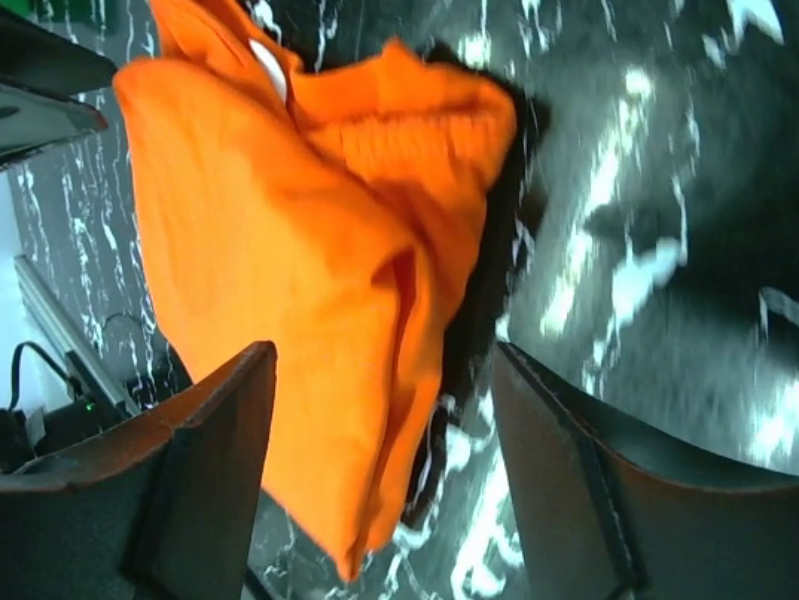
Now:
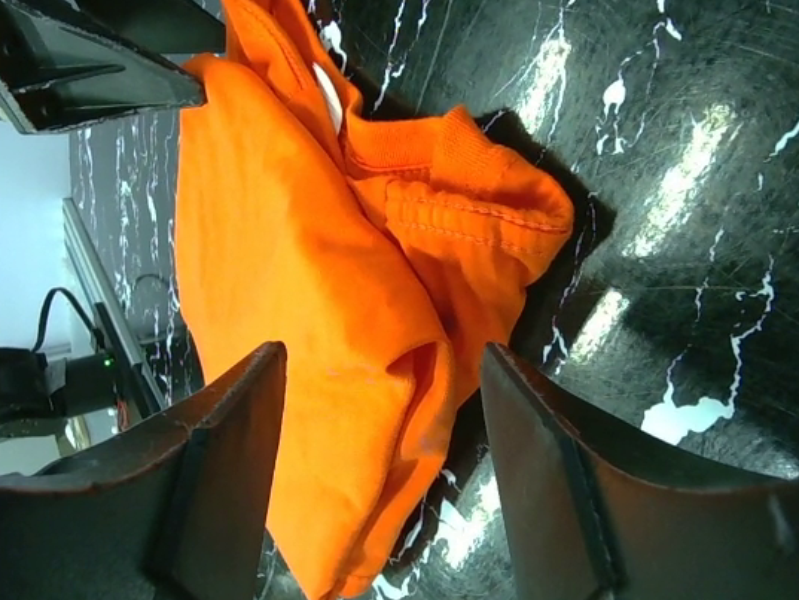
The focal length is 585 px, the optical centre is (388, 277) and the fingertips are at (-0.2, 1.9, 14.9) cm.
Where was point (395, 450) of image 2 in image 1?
[393, 376]
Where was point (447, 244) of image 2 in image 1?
[405, 165]
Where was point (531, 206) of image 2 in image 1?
[475, 108]
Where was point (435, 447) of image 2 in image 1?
[429, 365]
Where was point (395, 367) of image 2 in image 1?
[378, 280]
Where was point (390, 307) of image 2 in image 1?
[363, 227]
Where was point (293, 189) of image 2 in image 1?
[252, 155]
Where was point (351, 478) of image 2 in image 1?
[356, 415]
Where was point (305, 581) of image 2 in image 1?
[329, 539]
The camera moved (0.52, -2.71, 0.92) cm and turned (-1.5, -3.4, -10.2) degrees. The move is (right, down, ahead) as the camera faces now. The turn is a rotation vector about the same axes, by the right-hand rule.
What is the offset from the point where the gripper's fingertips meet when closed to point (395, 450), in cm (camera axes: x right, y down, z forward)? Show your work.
Match in image 1: (393, 376)
Lens distortion: small
Corrected for the turn = (393, 376) rotated by (1.5, 3.4, 10.2) degrees = (411, 363)
Shift in y = 363 - 450 = -87 px
Pixels from centre = 363 - 277 = 86 px
Depth = (focal length · move down - pixels from centre · move ahead) / shift = (585 · (-2.71) - 86 · 0.92) / (-87) = (-1585.35 - 79.12) / (-87) = -1664.47 / (-87) = 19.1 cm
Right of the camera = (x - centre x) · depth / focal length = (395 - 388) · 19.1 / 585 = 0.2 cm
Down from the camera = (y - centre y) · depth / focal length = (450 - 277) · 19.1 / 585 = 5.6 cm
From the fingertips = (right, down, depth) - fingertips = (0.2, 5.6, 19.1) - (-0.2, 1.9, 14.9) = (0.4, 3.7, 4.2) cm
If I closed now, would that point be between the fingertips? no
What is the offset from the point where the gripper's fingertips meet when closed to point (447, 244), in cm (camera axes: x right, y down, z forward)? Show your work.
Match in image 1: (405, 165)
Lens distortion: small
Corrected for the turn = (405, 165) rotated by (1.5, 3.4, 10.2) degrees = (461, 157)
Shift in y = 157 - 244 = -87 px
Pixels from centre = 157 - 277 = -120 px
Depth = (focal length · move down - pixels from centre · move ahead) / shift = (585 · (-2.71) - (-120) · 0.92) / (-87) = (-1585.35 - (-110.4)) / (-87) = -1474.95 / (-87) = 17.0 cm
Right of the camera = (x - centre x) · depth / focal length = (447 - 388) · 17.0 / 585 = 1.7 cm
Down from the camera = (y - centre y) · depth / focal length = (244 - 277) · 17.0 / 585 = -1.0 cm
From the fingertips = (right, down, depth) - fingertips = (1.7, -1.0, 17.0) - (-0.2, 1.9, 14.9) = (1.9, -2.9, 2.1) cm
If I closed now, would that point be between the fingertips? no
